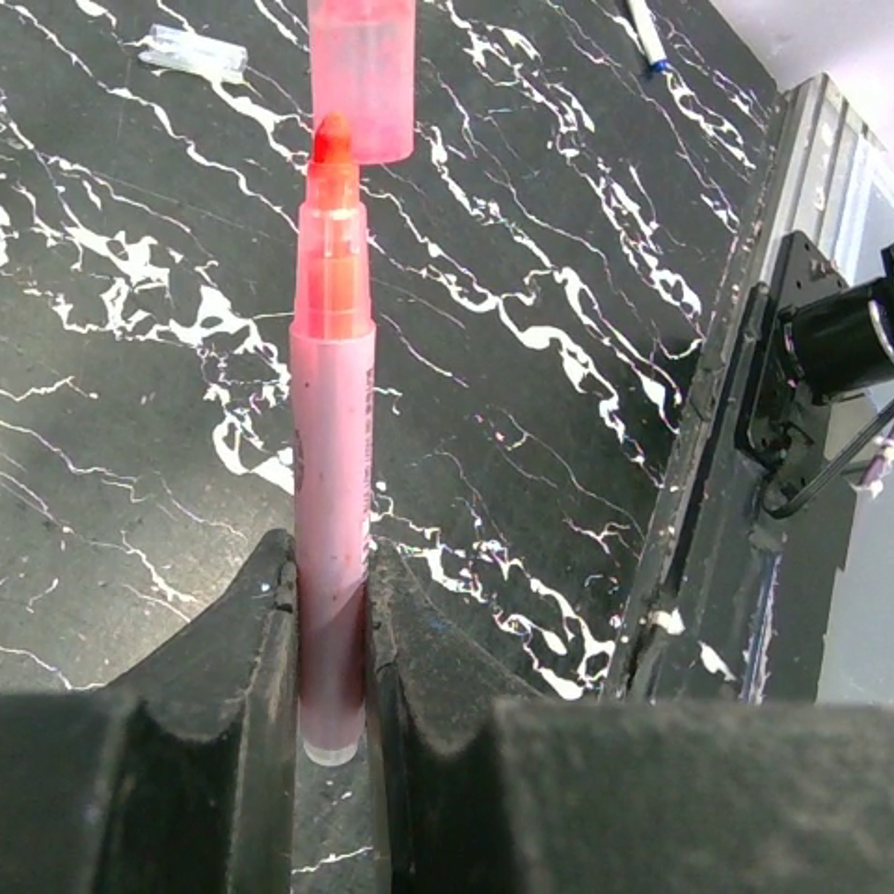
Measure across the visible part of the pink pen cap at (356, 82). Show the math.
Real size ~ 1.2 cm
Edge pixels: (311, 82), (414, 82)
Apparent size = 414 - 311 = 103 px
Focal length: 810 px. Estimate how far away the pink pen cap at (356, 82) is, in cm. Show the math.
Depth = focal length * real size / apparent size = 810 * 1.2 / 103 = 9.4 cm
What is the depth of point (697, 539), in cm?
43.5
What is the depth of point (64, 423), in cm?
27.2
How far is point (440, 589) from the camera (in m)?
0.34
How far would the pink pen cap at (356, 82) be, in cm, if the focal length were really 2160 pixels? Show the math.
Depth = focal length * real size / apparent size = 2160 * 1.2 / 103 = 25.2 cm
